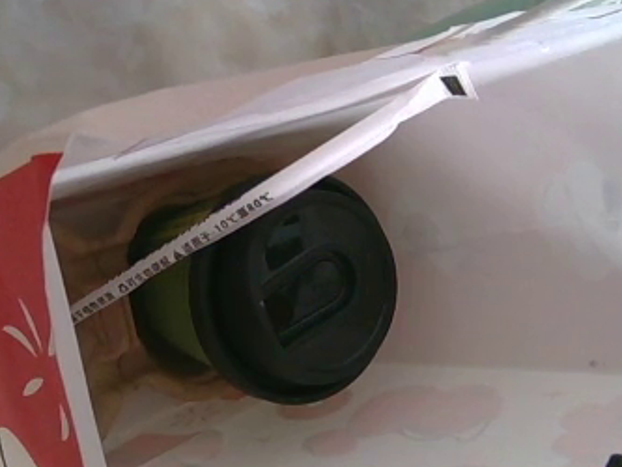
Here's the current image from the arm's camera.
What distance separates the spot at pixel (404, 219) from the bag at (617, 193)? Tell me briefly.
The distance is about 3.5 inches.
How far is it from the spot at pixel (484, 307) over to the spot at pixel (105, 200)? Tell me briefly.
~6.5 inches
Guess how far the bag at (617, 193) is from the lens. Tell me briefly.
Roughly 9.8 inches from the viewpoint.
